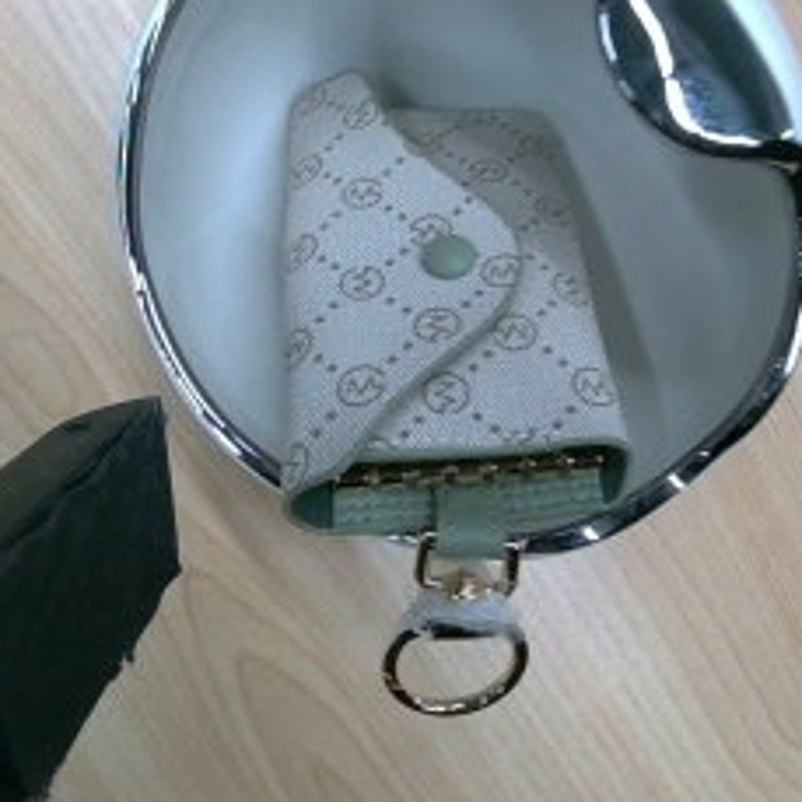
I'm wondering whether the grey monogram key pouch is less wide than 9 cm. Reply YES or NO.
=> YES.
